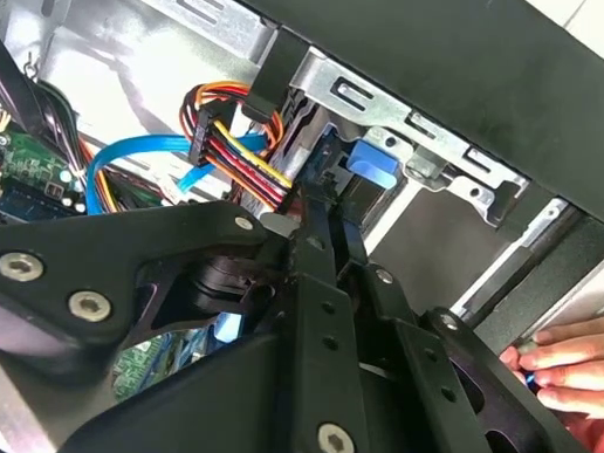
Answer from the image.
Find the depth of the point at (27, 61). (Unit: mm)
About 228 mm.
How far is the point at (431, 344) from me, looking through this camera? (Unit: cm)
I'd say 9.6 cm.
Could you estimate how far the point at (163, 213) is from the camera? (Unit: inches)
3.9 in or so.
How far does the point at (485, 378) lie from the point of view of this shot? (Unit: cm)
The camera is 10.4 cm from the point at (485, 378).
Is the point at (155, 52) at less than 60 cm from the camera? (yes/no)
Yes
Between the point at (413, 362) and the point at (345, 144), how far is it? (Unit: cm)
Somewhere around 8.9 cm.
